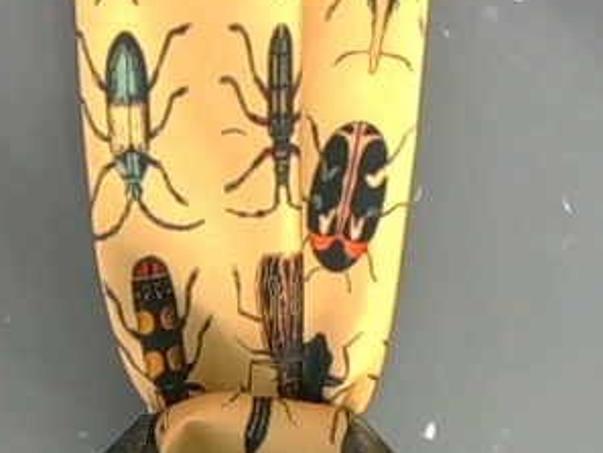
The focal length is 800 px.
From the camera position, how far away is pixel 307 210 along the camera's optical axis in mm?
134

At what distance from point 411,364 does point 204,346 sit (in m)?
0.04

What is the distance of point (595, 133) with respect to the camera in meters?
0.14

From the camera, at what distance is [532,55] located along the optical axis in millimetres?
139

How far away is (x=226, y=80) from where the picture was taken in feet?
0.41

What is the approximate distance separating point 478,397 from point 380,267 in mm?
35

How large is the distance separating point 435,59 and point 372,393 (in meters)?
0.06

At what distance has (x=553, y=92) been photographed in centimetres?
14.0

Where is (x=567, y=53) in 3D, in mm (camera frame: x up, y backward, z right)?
(28, -139, 44)

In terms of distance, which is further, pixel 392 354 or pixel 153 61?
pixel 392 354

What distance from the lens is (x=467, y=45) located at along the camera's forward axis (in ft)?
0.45

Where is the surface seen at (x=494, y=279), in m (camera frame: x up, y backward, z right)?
(-0.010, -0.145, 0.035)

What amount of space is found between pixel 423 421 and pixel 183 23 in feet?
0.27

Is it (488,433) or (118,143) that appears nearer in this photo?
(118,143)

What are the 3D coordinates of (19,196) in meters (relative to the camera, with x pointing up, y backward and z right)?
(0.005, -0.137, -0.049)

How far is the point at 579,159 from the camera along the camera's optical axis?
0.467ft

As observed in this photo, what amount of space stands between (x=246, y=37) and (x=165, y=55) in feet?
0.04

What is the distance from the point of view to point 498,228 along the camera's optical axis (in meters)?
0.14

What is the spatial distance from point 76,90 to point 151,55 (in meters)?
0.02

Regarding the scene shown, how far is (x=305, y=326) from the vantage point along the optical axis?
0.14 m
